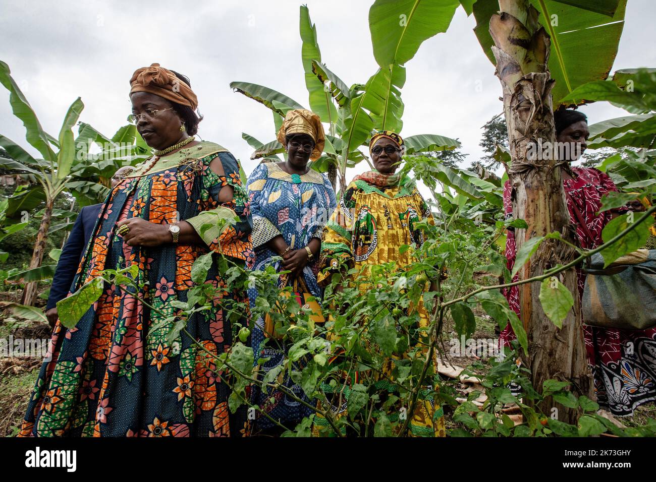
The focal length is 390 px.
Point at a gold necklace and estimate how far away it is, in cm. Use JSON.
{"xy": [174, 146], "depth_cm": 130.6}
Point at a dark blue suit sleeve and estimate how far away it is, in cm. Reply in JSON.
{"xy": [68, 262], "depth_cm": 147.2}
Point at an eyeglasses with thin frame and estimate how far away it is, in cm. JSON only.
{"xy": [146, 115], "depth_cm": 123.6}
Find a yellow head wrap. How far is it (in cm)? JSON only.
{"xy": [304, 127], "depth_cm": 183.9}
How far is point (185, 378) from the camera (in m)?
1.063
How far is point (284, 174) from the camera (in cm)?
188.5
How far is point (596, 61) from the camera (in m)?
1.381
